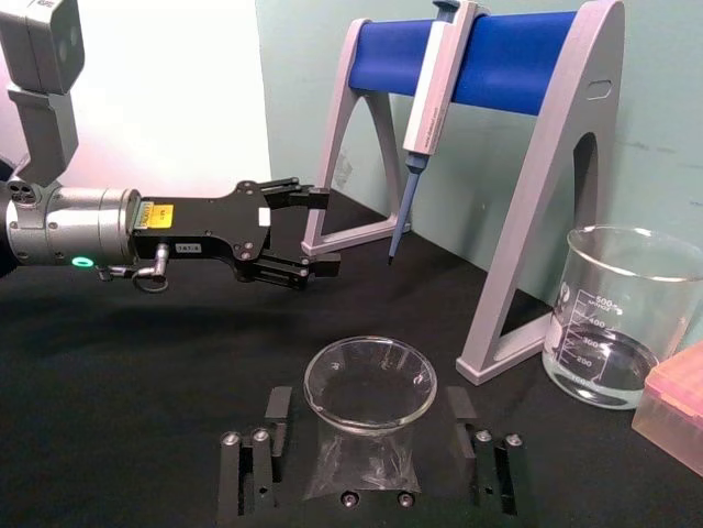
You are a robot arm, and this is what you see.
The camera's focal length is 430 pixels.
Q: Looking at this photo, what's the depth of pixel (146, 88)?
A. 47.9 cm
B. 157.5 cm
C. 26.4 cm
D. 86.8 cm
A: D
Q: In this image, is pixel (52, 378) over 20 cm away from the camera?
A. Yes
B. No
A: A
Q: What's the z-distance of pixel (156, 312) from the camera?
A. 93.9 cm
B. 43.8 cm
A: B
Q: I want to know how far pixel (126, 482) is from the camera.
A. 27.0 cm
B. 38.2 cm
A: A
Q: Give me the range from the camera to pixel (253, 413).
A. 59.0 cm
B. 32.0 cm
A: B
